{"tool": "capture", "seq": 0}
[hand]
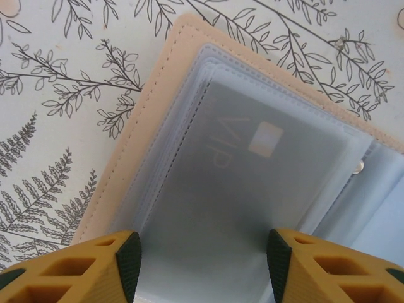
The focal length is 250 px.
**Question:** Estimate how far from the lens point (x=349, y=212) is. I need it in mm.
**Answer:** 96 mm.

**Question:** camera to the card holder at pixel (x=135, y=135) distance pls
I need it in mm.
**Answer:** 95 mm.

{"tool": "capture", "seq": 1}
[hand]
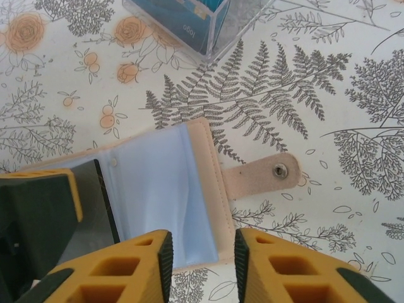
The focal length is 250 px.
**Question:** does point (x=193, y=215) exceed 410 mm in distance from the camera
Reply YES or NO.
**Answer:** NO.

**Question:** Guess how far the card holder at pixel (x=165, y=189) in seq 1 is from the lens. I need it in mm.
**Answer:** 181 mm.

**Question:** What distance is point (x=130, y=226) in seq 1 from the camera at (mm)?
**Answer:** 182 mm.

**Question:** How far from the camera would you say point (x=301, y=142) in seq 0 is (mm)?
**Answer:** 89 mm.

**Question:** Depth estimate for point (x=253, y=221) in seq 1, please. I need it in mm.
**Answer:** 173 mm.

